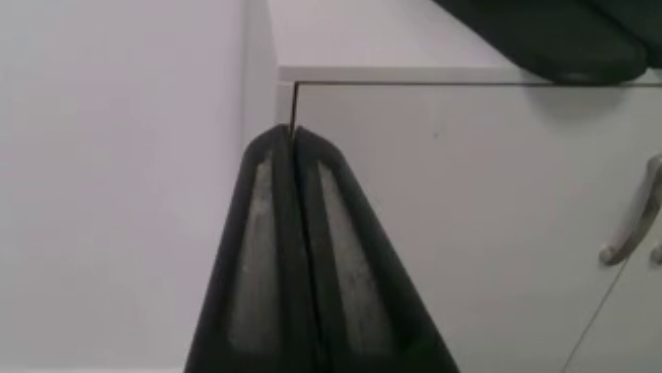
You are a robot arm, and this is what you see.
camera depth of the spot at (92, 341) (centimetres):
81
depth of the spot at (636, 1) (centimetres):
39
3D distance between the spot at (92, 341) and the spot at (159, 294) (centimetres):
13
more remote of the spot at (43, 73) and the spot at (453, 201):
spot at (43, 73)
